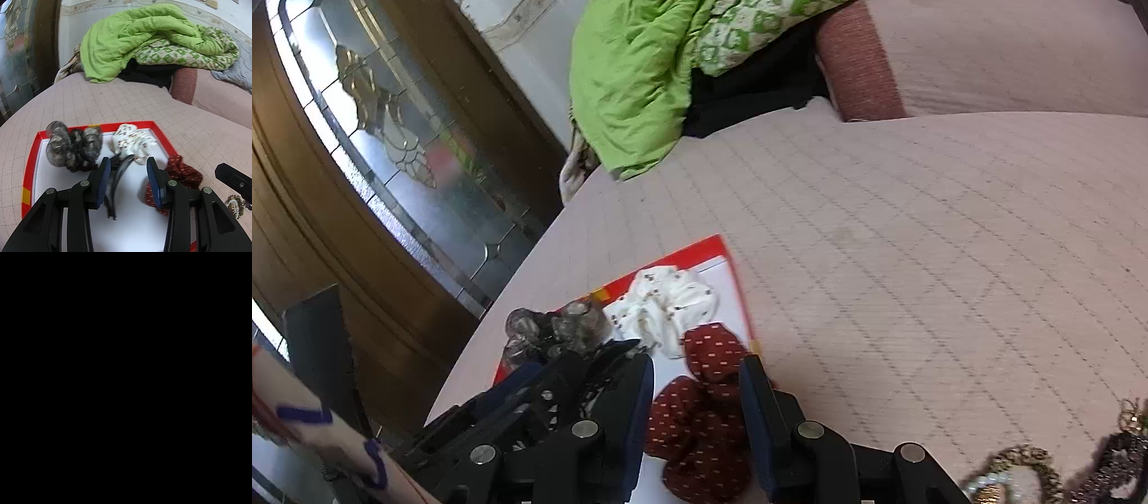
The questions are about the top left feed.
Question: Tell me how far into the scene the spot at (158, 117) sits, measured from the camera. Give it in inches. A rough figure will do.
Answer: Maybe 14 inches.

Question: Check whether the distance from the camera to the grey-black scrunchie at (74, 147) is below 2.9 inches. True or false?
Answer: false

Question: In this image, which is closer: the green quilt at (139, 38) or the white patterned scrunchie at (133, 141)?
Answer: The white patterned scrunchie is closer.

